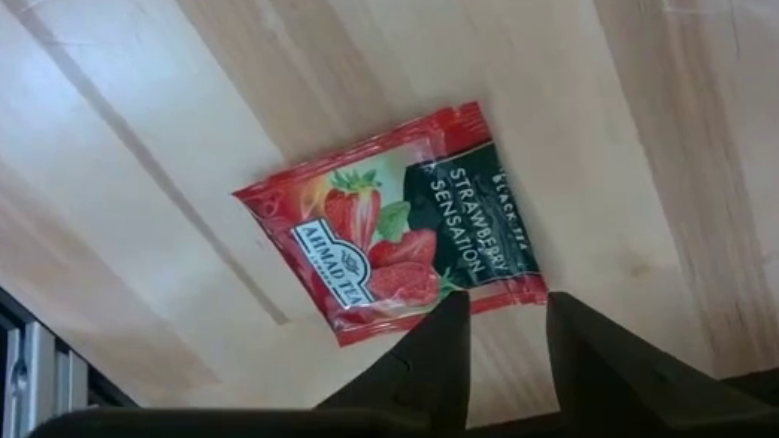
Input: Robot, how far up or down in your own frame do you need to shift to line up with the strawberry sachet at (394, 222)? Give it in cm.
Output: 0.7 centimeters up
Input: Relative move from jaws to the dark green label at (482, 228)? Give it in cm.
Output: 0.5 centimeters to the left / 0.7 centimeters up / 3.2 centimeters forward
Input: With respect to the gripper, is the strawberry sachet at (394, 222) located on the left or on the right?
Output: left
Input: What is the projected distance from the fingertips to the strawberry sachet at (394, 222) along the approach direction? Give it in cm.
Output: 3.6 centimeters
